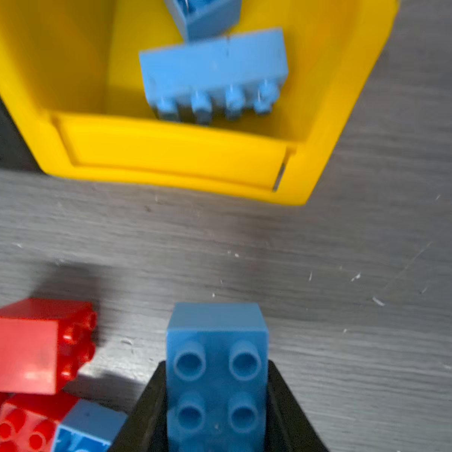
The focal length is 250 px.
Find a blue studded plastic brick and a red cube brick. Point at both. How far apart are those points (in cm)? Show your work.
Blue studded plastic brick: pixel (216, 361), depth ≈ 7.6 cm
Red cube brick: pixel (33, 344), depth ≈ 11.4 cm
Difference across the image ≈ 8.4 cm
Depth difference = 11.4 − 7.6 = 3.8 cm
Straight-line distance = √(difference across the image² + depth difference²) = √(8.4² + 3.8²) = 9.2 cm
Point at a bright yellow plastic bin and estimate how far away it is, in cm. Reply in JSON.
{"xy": [58, 51], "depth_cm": 10.1}
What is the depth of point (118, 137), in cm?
9.9
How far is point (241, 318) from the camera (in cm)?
8.3
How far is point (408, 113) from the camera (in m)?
0.14
